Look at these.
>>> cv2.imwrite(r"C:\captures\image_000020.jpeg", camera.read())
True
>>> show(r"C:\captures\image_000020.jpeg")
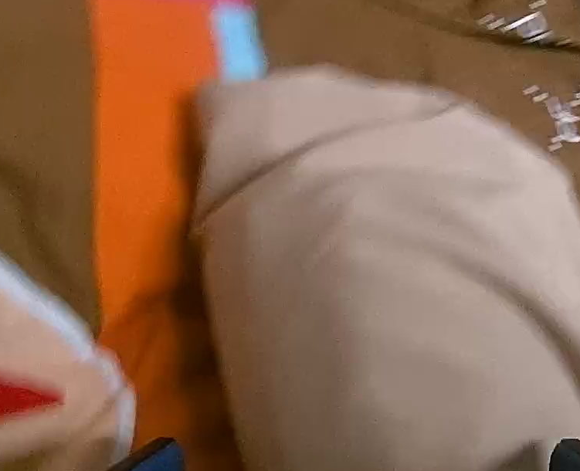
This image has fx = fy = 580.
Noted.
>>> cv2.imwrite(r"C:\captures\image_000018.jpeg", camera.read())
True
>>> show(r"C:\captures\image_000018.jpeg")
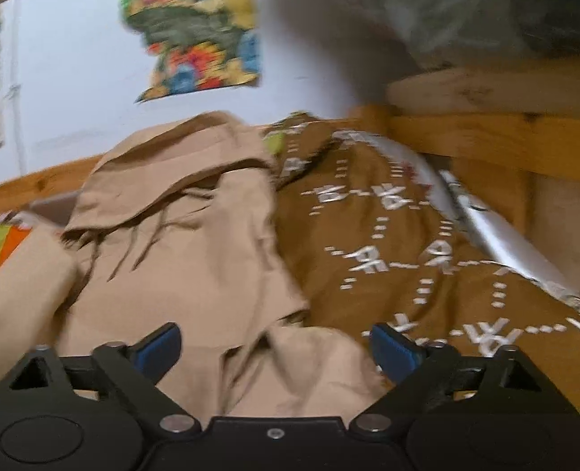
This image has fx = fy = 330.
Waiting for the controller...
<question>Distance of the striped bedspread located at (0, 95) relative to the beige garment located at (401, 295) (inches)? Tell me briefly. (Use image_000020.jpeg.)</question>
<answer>Roughly 6.1 inches in a straight line.</answer>
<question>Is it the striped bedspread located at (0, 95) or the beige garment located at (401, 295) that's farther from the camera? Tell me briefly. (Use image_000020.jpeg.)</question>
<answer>The striped bedspread.</answer>
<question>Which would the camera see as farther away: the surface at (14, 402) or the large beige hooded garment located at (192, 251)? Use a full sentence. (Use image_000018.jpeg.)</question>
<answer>The large beige hooded garment located at (192, 251) sits farther back.</answer>
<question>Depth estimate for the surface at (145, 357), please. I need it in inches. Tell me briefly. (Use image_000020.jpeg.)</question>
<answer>About 7.1 inches.</answer>
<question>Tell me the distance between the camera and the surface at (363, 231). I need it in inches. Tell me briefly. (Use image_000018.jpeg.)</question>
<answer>It's 12.2 inches away.</answer>
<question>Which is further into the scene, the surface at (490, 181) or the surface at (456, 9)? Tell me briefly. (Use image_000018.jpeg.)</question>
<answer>The surface at (490, 181) sits farther back.</answer>
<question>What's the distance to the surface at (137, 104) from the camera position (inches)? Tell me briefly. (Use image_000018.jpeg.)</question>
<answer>Close to 21.9 inches.</answer>
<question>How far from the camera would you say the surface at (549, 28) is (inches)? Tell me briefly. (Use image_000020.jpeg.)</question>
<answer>14.8 inches or so.</answer>
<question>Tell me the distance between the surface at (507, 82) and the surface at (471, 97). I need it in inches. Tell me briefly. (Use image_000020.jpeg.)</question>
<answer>The distance is about 1.6 inches.</answer>
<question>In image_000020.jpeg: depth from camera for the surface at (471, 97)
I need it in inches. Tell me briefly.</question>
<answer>Looks like 13.9 inches.</answer>
